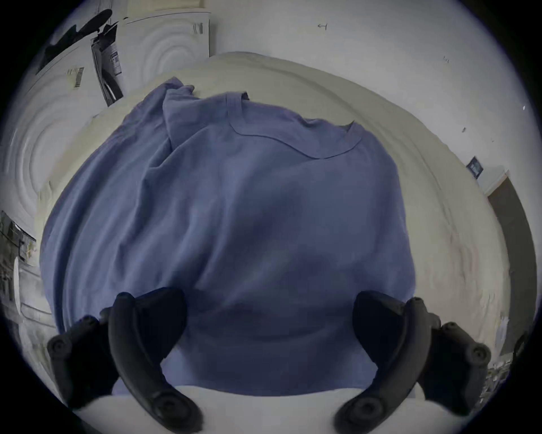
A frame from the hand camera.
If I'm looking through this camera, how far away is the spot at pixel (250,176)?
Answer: In camera coordinates, the spot at pixel (250,176) has a depth of 14.7 cm.
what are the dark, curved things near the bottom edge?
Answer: the gripper's fingers
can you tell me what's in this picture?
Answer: a blue shirt is spread out on a pale, cream-coloured surface, with dark gripper fingers at the bottom and white panelled doors in the top left.
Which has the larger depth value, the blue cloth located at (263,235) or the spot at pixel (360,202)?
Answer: Ranking the blue cloth located at (263,235) and the spot at pixel (360,202) by depth, the farther comes out as the spot at pixel (360,202).
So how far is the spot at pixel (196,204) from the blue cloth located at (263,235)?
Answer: Going straight from the spot at pixel (196,204) to the blue cloth located at (263,235) covers 7.0 cm.
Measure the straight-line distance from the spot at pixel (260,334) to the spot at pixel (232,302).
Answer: A string stretched from the spot at pixel (260,334) to the spot at pixel (232,302) would measure 3.6 cm.
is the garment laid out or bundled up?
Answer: laid out, with some wrinkles
